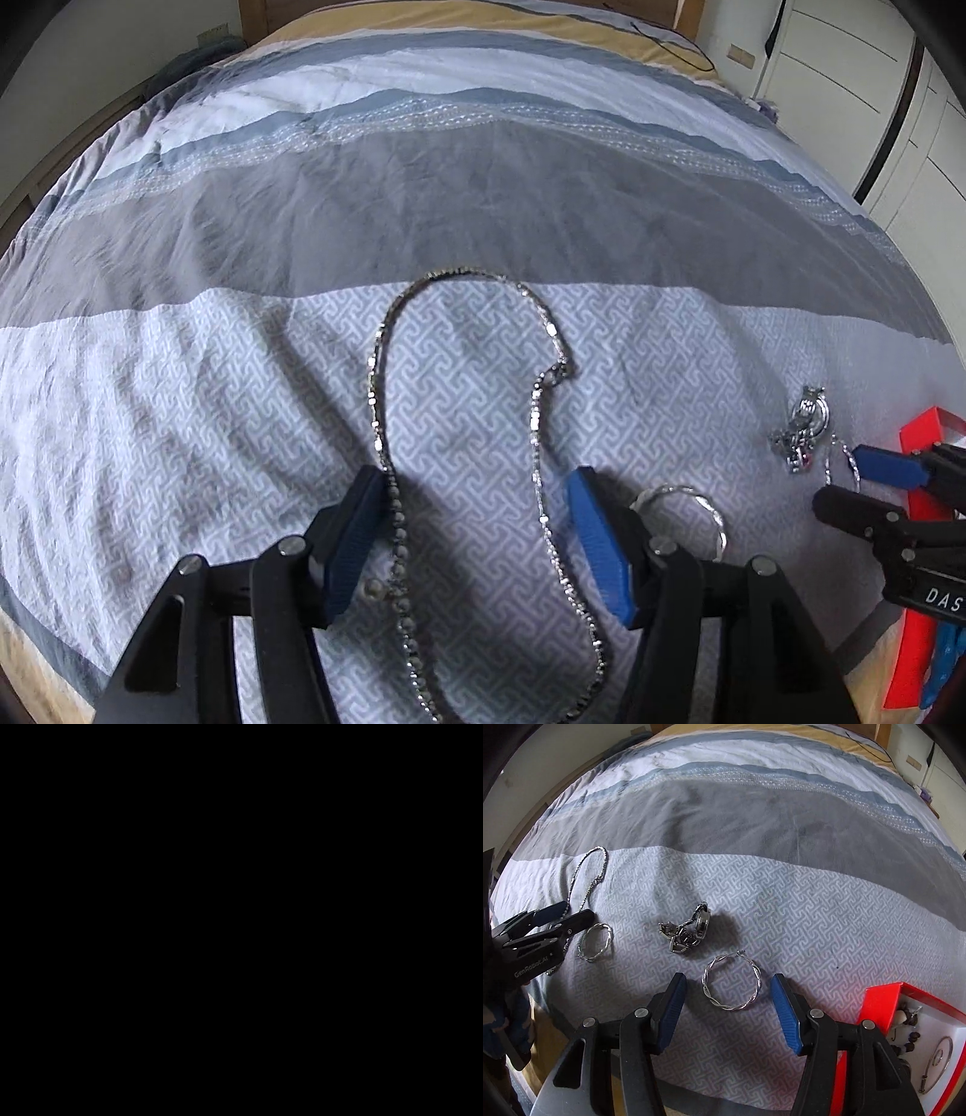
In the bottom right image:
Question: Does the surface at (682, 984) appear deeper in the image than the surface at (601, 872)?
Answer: nope

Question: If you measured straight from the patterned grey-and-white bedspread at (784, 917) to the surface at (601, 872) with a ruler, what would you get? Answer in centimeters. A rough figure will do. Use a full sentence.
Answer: A string stretched from the patterned grey-and-white bedspread at (784, 917) to the surface at (601, 872) would measure 19 centimeters.

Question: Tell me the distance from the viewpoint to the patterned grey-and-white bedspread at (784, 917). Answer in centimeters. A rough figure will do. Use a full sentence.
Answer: The camera is separated from the patterned grey-and-white bedspread at (784, 917) by 12 centimeters.

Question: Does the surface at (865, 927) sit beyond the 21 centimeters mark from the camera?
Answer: nope

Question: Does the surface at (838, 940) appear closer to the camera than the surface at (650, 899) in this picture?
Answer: yep

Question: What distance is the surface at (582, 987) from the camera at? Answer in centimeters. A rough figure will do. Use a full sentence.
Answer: The surface at (582, 987) has a depth from the camera of 12 centimeters.

